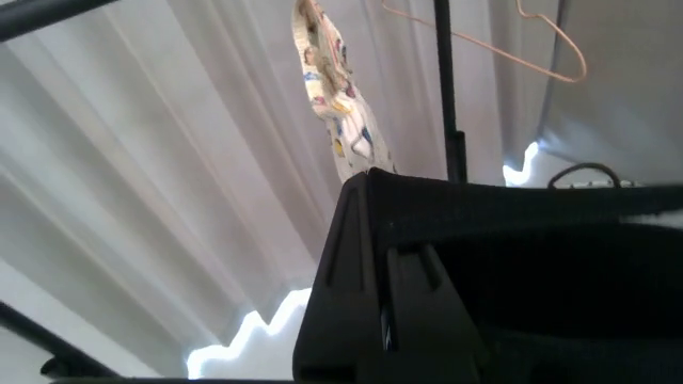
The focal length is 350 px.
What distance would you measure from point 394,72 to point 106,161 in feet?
2.832

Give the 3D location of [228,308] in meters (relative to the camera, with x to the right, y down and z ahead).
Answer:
(-0.434, 0.459, 1.385)

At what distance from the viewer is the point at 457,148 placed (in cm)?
66.2

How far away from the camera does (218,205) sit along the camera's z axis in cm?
115.3

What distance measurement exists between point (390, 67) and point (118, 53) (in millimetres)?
732

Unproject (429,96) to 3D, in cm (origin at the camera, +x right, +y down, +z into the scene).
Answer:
(29.5, -31.3, 110.5)

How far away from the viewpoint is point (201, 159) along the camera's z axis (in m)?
1.068

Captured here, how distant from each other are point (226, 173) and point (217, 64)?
33.7 centimetres

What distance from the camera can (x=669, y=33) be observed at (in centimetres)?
106.0

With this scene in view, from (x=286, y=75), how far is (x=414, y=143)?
1.606ft

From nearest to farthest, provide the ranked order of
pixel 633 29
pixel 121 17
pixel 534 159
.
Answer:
pixel 121 17
pixel 633 29
pixel 534 159

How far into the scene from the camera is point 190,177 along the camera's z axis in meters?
1.081

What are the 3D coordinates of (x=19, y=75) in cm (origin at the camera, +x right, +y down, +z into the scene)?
(-72.3, -27.2, 78.3)

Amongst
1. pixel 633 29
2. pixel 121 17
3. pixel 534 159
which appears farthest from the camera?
pixel 534 159

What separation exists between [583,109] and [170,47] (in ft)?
4.903

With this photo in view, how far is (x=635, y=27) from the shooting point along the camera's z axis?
1123 mm

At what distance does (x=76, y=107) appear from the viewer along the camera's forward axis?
0.866 meters

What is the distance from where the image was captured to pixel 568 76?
4.434ft

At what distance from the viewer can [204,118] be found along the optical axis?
1.021 m

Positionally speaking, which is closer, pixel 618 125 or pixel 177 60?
pixel 177 60

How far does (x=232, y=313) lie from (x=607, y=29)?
171.8 cm

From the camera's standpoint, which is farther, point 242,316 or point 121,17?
point 242,316

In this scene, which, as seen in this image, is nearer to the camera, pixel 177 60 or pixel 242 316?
pixel 177 60
